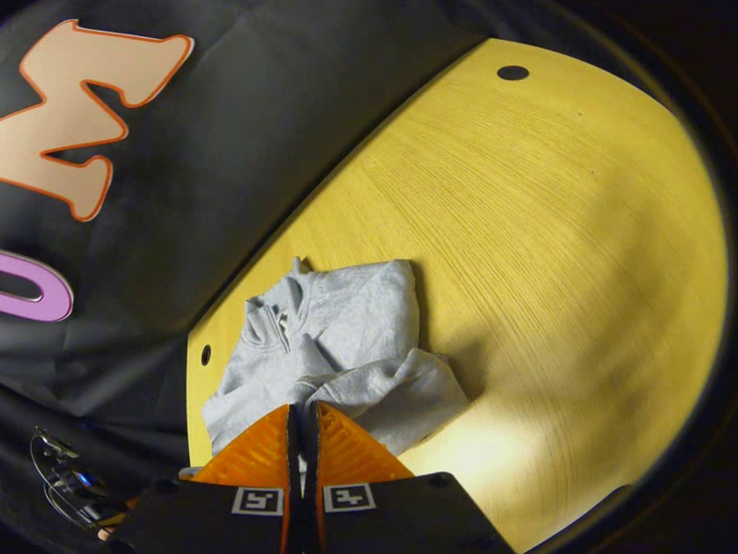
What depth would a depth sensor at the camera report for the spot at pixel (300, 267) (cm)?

42.2

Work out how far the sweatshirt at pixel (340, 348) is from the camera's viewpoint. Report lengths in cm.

28.6

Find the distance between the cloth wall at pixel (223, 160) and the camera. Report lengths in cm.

33.4

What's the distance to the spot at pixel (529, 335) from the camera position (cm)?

21.4

